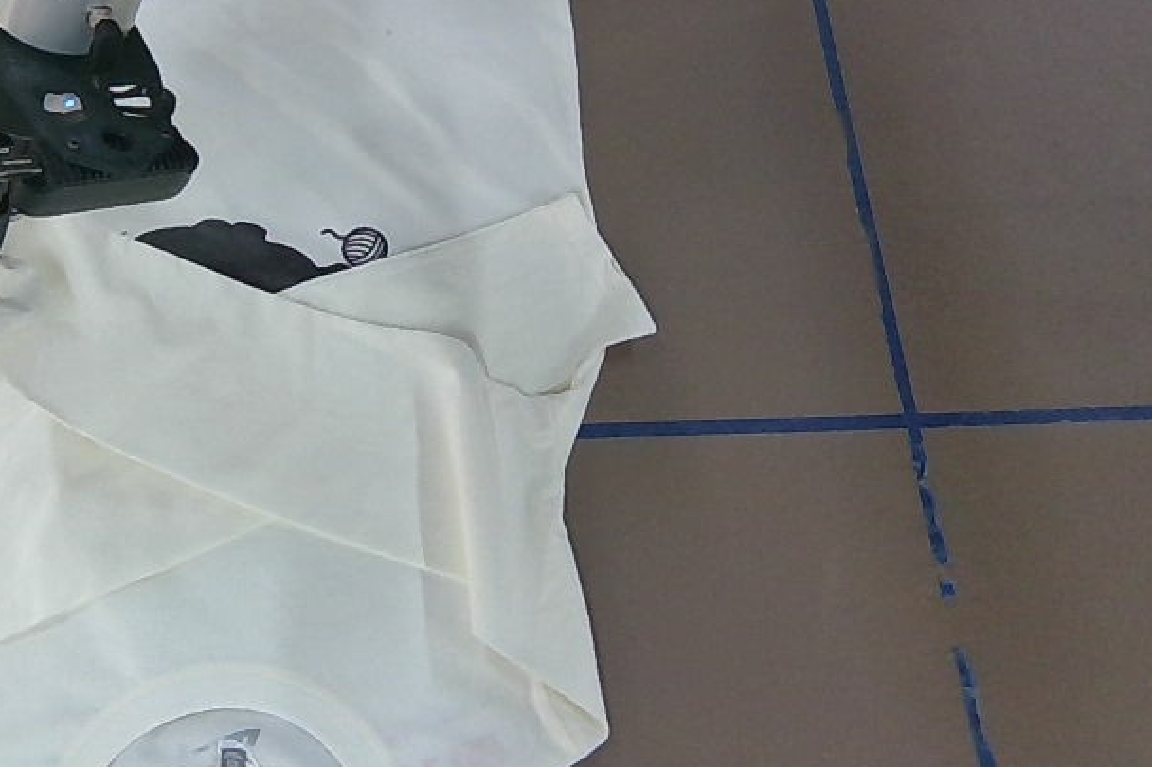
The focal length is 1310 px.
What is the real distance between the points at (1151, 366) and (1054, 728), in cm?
26.0
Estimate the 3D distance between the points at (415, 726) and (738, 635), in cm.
20.5
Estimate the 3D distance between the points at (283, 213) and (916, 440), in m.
0.444
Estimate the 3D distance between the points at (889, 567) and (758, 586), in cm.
8.4
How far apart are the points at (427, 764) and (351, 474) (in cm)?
17.5
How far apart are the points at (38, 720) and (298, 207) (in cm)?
36.3
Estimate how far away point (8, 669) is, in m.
0.765
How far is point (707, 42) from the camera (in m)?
0.970
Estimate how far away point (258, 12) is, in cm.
96.5
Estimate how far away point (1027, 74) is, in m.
0.976
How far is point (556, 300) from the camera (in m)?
0.879
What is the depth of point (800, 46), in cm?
97.8
